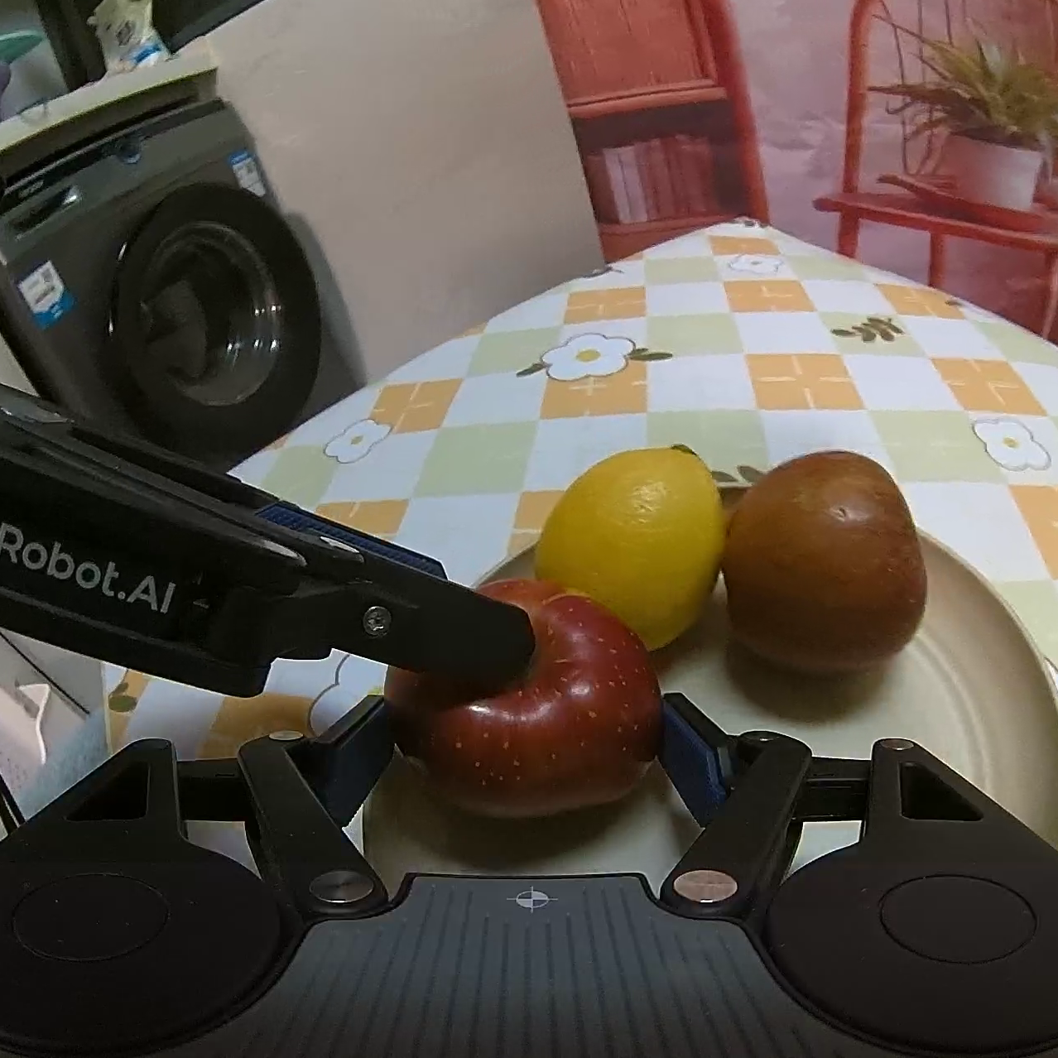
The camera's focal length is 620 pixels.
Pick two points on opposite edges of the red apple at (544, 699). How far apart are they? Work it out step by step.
Real size ~ 5.3 cm
Edge pixels: (443, 793), (625, 626)
Size in the image = sqrt((625 - 443)**2 + (793 - 626)**2) = 247 px
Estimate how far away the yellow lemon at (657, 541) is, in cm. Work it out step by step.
Real size ~ 5.1 cm
Edge pixels: (569, 485), (716, 579)
Size in the image = sqrt((716 - 569)**2 + (579 - 485)**2) = 174 px
Depth = focal length * real size / size in the image = 620 * 5.1 / 174 = 18.2 cm
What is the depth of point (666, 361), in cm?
32.3
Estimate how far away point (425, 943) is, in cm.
4.9
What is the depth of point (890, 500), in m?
0.142
